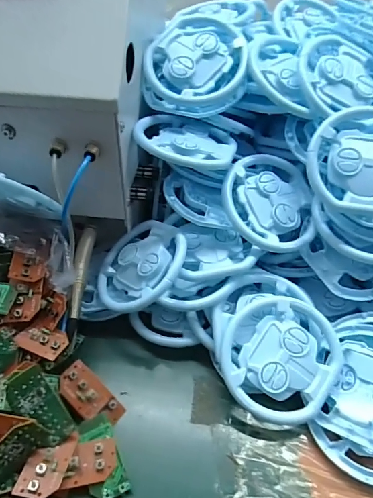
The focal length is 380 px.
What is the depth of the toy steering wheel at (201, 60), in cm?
37.9
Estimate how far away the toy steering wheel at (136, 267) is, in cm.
37.0
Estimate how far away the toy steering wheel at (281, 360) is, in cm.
33.4
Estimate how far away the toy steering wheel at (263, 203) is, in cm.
37.5
